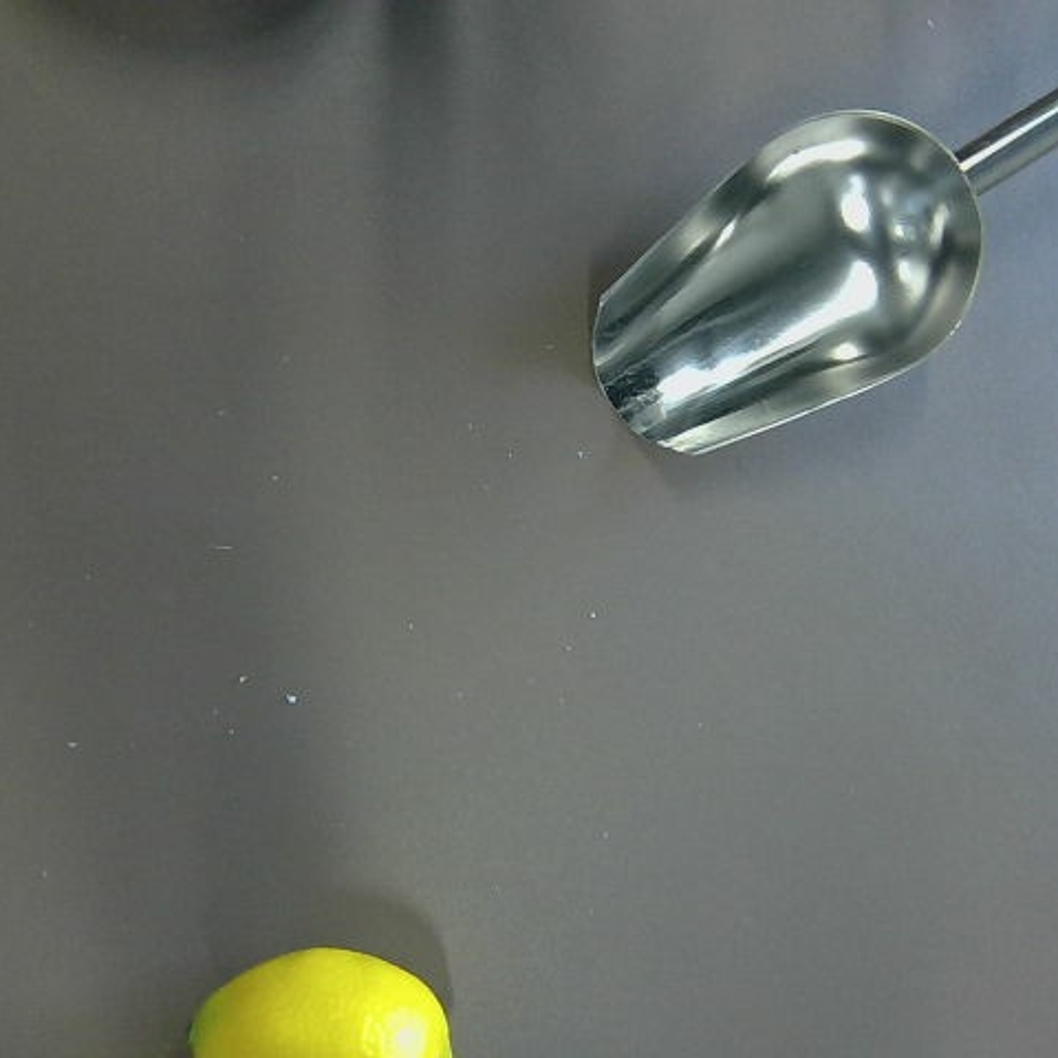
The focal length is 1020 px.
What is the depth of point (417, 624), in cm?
38.6
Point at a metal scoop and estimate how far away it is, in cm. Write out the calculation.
Position in the image: (825, 265)
Edge pixels: (812, 119), (967, 305)
Size in the image = √((967 - 812)² + (305 - 119)²) = 242 px
Real size ≈ 8.7 cm
Distance from the camera = focal length × real size / size in the image = 1020 × 8.7 / 242 = 36.7 cm
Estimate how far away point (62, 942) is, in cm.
37.2
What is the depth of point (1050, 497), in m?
0.416
